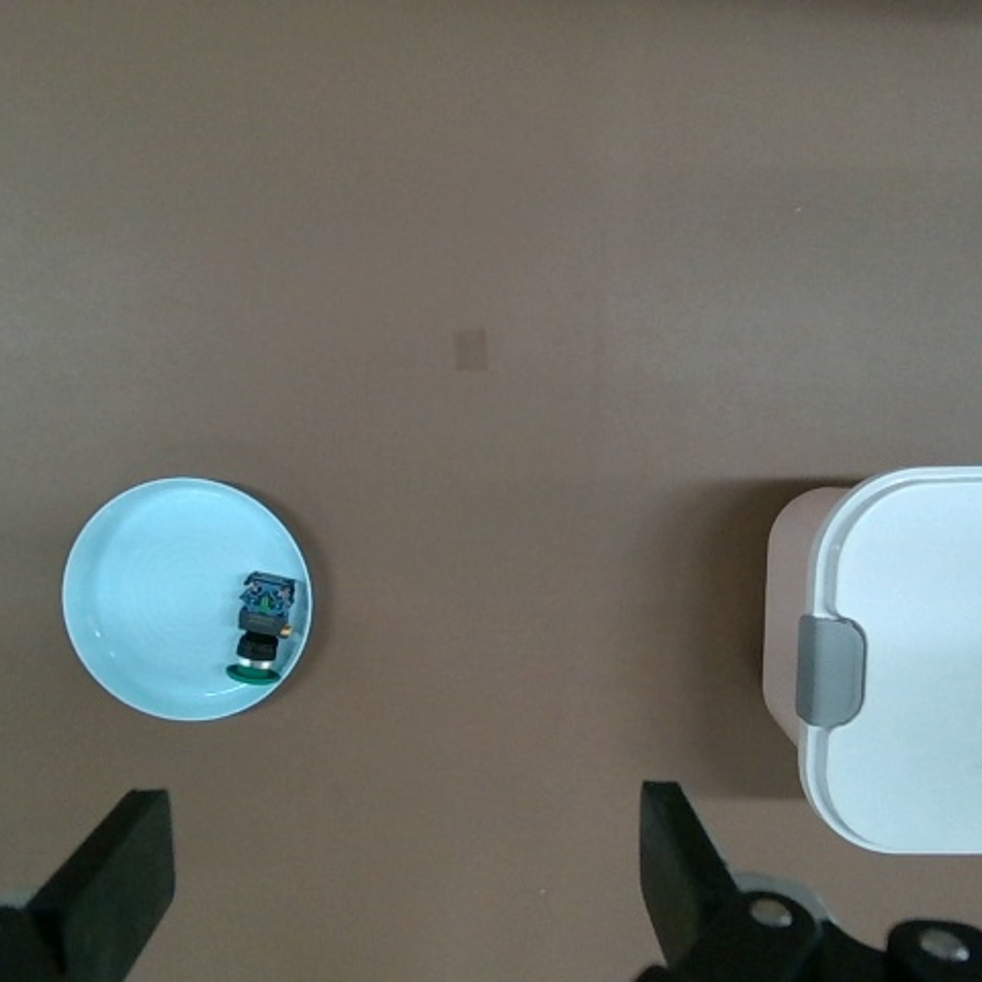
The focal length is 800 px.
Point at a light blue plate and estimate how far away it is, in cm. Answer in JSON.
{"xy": [160, 561], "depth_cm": 59.9}
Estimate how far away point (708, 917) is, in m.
0.110
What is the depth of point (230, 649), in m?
0.605
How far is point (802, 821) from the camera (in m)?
0.631
